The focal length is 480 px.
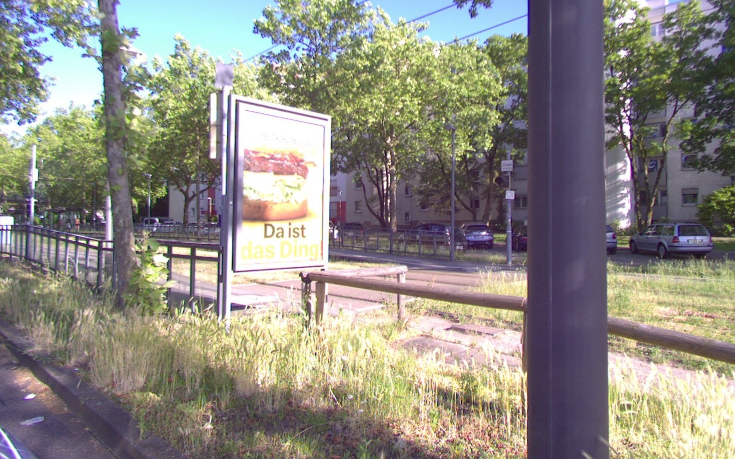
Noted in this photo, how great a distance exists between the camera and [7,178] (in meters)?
63.8

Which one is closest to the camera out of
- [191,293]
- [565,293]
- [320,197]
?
[320,197]

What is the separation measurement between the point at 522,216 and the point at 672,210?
12.5 meters

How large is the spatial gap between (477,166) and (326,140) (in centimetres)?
4383

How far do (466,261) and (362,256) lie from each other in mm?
3806

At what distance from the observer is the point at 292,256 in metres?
5.93

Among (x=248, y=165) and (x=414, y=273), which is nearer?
(x=248, y=165)

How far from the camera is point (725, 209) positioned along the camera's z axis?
31191 millimetres

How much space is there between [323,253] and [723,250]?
23.6 meters

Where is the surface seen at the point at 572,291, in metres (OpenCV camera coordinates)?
(3.65, 1.08, 8.39)

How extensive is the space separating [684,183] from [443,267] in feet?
105

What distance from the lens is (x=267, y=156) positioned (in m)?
5.64

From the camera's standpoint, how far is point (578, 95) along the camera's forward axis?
74.3 inches

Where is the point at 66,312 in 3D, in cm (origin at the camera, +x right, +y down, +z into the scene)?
(-437, 118, 726)

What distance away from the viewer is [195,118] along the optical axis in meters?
31.0

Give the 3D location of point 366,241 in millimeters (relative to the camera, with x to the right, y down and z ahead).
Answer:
(-11, 462, 19536)

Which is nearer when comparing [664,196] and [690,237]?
[690,237]

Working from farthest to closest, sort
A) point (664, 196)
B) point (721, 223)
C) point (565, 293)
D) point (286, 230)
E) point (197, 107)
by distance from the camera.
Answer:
point (664, 196) → point (721, 223) → point (197, 107) → point (565, 293) → point (286, 230)

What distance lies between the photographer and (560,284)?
401 inches

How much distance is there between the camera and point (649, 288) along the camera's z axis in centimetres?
959

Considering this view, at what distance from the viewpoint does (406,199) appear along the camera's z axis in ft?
174

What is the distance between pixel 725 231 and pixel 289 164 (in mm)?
35746
